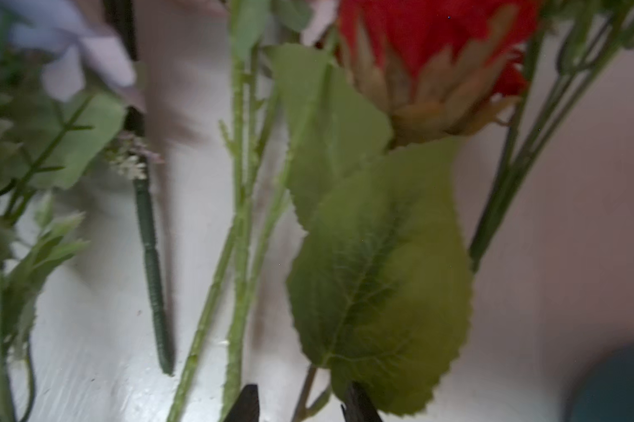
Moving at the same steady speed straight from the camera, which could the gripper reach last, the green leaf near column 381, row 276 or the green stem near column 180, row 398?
the green stem
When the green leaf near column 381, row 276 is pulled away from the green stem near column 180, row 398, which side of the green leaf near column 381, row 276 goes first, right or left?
right
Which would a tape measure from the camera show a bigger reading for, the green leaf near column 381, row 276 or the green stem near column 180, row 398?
the green stem
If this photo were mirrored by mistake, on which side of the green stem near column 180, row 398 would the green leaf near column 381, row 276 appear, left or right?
left
